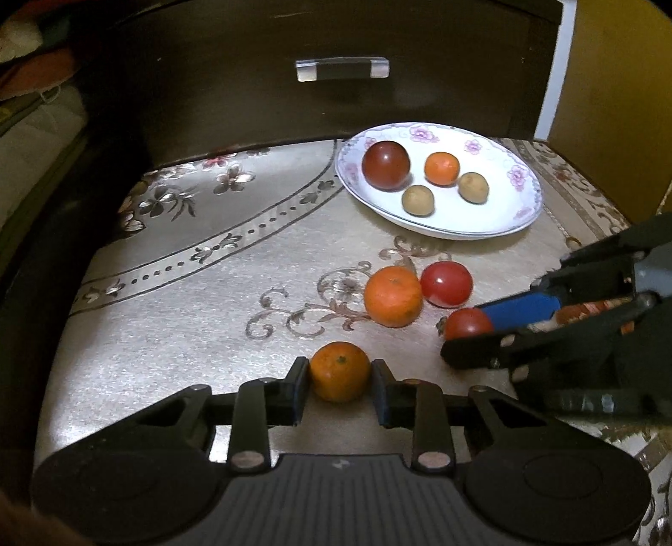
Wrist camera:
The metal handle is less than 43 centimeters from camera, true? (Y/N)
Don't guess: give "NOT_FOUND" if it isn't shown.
Y

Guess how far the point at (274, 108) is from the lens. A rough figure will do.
approx. 29 centimeters

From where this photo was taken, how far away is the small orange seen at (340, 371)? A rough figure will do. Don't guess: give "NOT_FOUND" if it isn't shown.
approx. 14 centimeters

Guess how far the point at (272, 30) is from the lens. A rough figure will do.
approx. 23 centimeters

